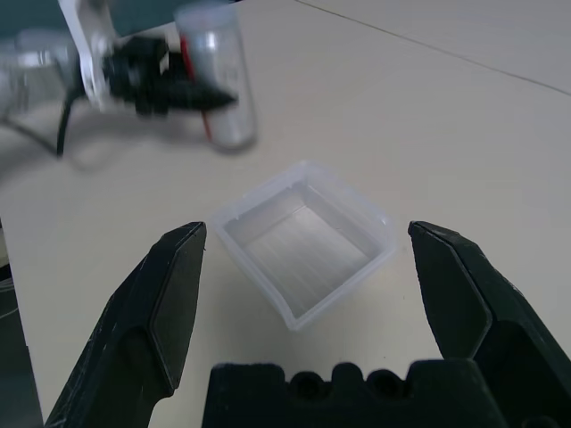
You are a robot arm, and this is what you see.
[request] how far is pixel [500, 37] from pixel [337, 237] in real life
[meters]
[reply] ~0.469 meters.
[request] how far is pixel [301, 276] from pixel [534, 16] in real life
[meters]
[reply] ~0.622 meters.
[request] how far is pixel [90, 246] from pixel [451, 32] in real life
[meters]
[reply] ~0.609 meters.
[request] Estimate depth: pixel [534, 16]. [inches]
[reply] ~22.6 inches.
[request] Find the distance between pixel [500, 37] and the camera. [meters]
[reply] ~0.533 meters.
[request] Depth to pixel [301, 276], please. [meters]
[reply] ~0.278 meters.
